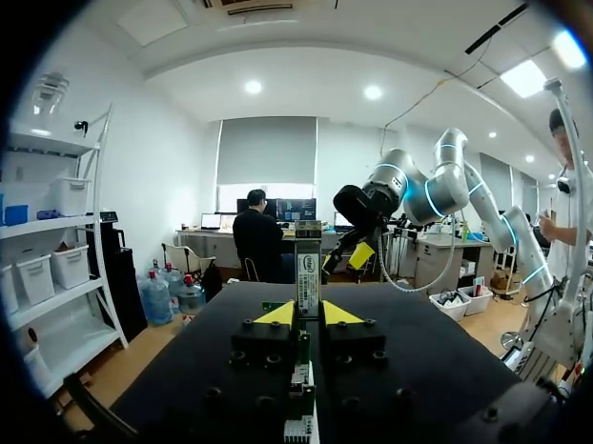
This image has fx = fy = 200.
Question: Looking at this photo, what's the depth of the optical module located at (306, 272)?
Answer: 0.11 m

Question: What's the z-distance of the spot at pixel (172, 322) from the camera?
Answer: 1.42 m

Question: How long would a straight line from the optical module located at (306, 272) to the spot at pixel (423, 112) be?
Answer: 3.20 m

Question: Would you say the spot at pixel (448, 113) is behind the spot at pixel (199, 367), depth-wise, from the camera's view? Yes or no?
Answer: yes

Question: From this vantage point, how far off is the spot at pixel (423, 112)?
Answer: 2.17 m

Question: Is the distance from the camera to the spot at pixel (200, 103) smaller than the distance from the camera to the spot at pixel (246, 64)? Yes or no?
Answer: no

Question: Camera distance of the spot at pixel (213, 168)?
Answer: 3.13 m

